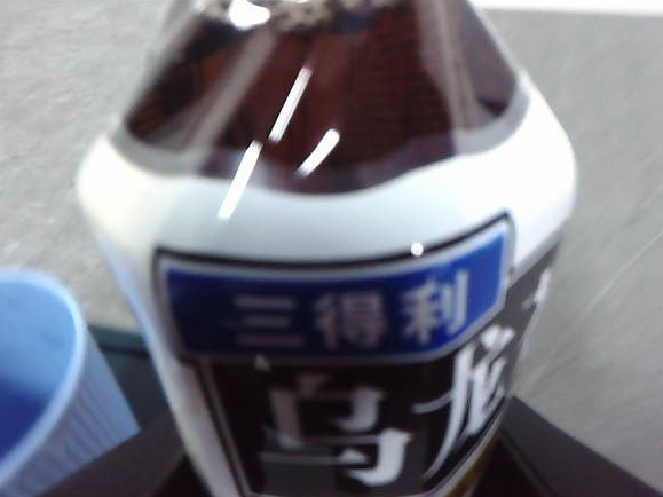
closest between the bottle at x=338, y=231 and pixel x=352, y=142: bottle at x=338, y=231
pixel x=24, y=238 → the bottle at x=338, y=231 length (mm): 366
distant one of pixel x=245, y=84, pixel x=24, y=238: pixel x=24, y=238
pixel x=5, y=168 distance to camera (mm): 411
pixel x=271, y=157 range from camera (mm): 73
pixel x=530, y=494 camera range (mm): 73
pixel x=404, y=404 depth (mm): 61
